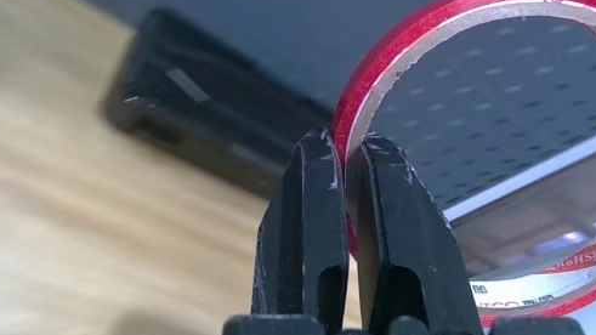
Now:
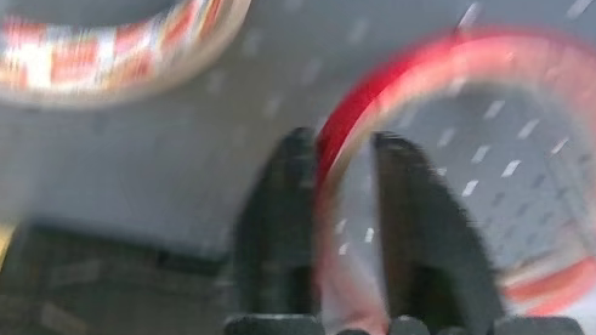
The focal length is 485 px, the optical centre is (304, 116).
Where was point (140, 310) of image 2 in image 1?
[241, 101]
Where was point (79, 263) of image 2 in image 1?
[194, 51]
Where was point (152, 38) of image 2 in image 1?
out of view
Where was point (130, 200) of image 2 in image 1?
out of view
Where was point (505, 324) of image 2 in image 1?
on the gripper
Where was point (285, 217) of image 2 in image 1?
on the gripper
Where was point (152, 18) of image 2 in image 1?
out of view
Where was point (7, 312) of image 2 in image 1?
[141, 59]
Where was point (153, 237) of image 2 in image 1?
[252, 53]
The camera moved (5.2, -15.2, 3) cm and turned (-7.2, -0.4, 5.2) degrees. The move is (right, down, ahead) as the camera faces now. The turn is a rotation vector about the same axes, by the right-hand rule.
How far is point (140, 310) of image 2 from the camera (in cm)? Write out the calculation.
Match in image 1: (241, 101)
Lens distortion: small
Corrected for the turn = (241, 101) rotated by (7.2, 0.4, -5.2) degrees = (240, 45)
Parallax in y = 45 - 310 = -265 px
Pixels from centre = 45 - 116 = -71 px
Depth = (focal length * move down - pixels from centre * move ahead) / parallax = (485 * (-15.2) - (-71) * 3) / (-265) = (-7372 - (-213)) / (-265) = -7159 / (-265) = 27.0 cm
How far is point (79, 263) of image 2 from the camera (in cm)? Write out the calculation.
Match in image 1: (194, 51)
Lens distortion: small
Corrected for the turn = (194, 51) rotated by (7.2, 0.4, -5.2) degrees = (187, -2)
Parallax in y = -2 - 263 = -265 px
Pixels from centre = -2 - 116 = -118 px
Depth = (focal length * move down - pixels from centre * move ahead) / parallax = (485 * (-15.2) - (-118) * 3) / (-265) = (-7372 - (-354)) / (-265) = -7018 / (-265) = 26.5 cm
